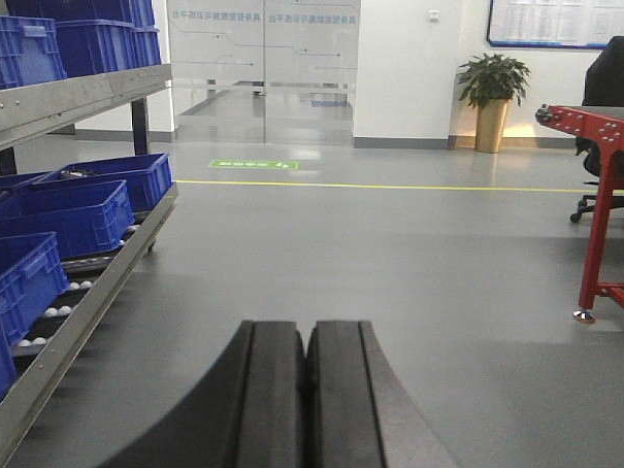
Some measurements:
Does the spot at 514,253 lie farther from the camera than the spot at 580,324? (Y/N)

Y.

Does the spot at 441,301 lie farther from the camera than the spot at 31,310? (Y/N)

Y.

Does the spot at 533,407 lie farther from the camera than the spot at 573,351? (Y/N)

N.

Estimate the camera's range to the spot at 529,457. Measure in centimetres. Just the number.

135

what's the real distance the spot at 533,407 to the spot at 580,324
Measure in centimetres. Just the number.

60

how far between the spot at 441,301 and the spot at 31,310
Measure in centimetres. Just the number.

148

